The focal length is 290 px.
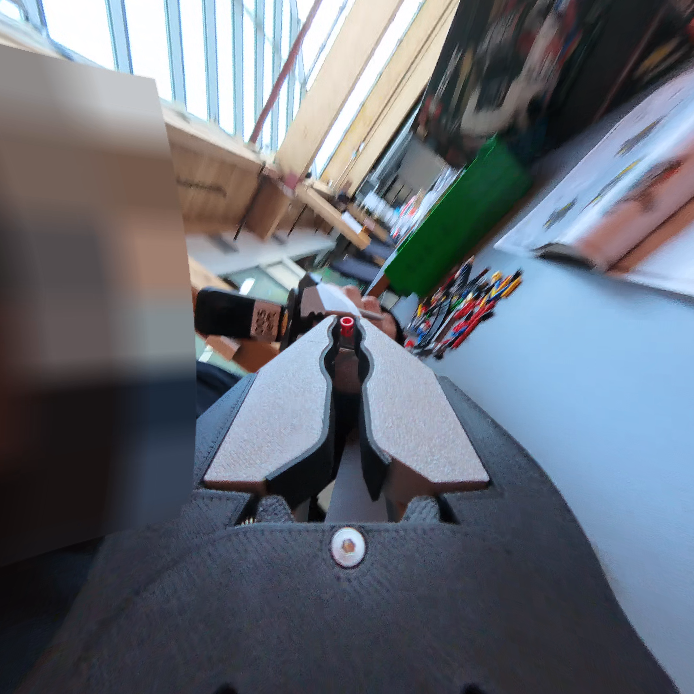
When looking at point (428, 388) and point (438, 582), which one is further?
point (428, 388)

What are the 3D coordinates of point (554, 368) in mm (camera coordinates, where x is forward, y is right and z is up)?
(183, 130, -14)

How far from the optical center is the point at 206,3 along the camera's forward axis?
3868mm

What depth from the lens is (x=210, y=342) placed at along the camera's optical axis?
1.10m

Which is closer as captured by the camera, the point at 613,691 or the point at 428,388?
the point at 613,691

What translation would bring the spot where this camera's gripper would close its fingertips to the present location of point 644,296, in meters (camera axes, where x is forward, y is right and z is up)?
(0.009, 0.166, 0.014)

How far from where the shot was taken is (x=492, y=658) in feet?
0.13

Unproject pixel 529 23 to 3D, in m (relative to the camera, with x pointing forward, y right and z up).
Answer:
(0.382, 0.239, 0.424)

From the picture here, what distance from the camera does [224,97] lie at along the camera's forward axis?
4.70 m

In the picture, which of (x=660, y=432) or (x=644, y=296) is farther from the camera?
(x=644, y=296)

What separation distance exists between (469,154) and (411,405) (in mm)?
777

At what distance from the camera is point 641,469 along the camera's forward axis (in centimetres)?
11.2

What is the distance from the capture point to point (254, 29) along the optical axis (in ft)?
15.63

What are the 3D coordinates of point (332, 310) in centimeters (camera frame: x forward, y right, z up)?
(18.3, -0.9, 2.3)

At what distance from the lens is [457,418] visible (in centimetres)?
8.0

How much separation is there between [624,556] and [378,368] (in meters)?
0.11

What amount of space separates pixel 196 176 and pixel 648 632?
16.053ft

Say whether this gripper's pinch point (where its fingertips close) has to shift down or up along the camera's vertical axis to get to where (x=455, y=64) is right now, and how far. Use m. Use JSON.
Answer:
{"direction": "up", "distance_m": 0.473}

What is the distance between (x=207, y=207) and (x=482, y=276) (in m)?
5.09

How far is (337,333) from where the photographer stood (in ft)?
0.40

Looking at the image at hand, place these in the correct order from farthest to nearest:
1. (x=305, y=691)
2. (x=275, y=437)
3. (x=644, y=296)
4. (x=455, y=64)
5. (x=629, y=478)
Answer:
(x=455, y=64) > (x=644, y=296) > (x=629, y=478) > (x=275, y=437) > (x=305, y=691)

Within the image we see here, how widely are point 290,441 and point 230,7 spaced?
6.69 metres

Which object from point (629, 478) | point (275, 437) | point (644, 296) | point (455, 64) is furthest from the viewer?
point (455, 64)

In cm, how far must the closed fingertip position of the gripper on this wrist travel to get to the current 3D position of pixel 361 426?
7.9

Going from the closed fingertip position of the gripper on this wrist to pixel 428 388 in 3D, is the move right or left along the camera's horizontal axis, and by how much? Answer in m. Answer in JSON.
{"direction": "right", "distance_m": 0.026}

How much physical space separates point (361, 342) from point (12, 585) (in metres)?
0.30

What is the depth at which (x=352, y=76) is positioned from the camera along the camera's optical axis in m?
4.55
